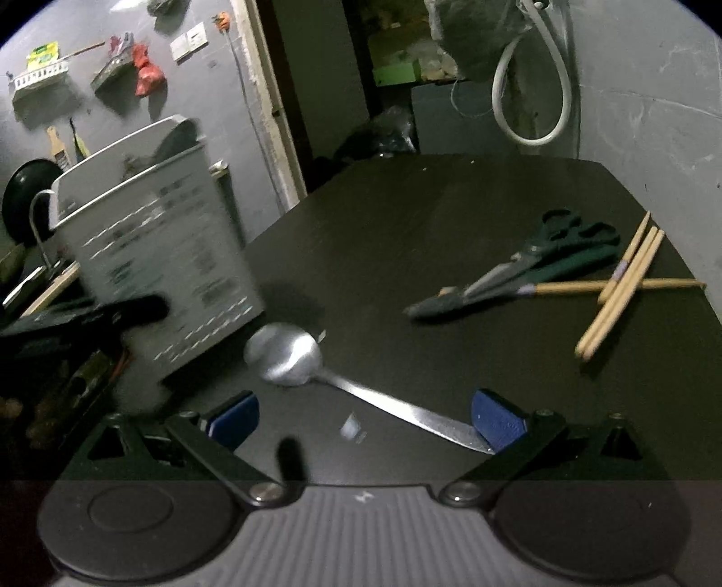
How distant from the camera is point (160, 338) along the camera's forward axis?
0.685 ft

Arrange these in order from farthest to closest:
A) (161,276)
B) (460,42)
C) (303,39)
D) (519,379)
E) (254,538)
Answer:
1. (303,39)
2. (460,42)
3. (161,276)
4. (519,379)
5. (254,538)

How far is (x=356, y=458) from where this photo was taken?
0.149 metres

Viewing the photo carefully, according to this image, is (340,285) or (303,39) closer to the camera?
(340,285)

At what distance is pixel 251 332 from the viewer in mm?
247

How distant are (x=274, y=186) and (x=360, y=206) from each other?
0.740 m

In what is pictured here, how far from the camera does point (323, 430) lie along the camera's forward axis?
0.542 feet

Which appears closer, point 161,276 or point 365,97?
point 161,276

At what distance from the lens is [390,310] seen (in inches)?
9.22

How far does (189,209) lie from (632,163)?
51.6 cm

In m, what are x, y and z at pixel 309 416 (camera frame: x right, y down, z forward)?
(-0.031, 0.055, 0.175)

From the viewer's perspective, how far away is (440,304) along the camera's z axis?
0.721ft

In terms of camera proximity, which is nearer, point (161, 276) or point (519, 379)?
point (519, 379)

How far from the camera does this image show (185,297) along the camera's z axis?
0.699 feet

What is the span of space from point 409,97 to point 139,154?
1.978 metres

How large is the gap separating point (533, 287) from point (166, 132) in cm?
31.3

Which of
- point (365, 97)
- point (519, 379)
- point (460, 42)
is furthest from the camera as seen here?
point (365, 97)

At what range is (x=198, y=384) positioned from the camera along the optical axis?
0.210 m

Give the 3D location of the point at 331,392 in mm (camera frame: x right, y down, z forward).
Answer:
(-20, 44, 185)

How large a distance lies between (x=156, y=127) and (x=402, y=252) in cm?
24.6

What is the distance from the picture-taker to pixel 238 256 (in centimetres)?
23.1

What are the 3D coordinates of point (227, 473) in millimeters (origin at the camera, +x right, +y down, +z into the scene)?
(-30, 34, 62)

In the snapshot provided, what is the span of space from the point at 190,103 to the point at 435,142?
91.7cm
